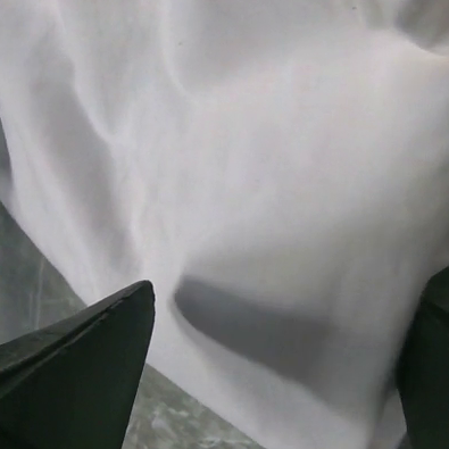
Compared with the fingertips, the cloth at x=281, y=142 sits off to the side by 0.4 centimeters right.
